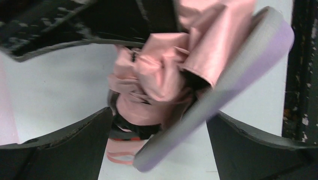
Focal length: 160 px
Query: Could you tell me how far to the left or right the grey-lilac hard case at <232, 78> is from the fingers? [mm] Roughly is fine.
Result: 45 right
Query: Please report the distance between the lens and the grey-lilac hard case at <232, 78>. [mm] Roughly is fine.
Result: 97
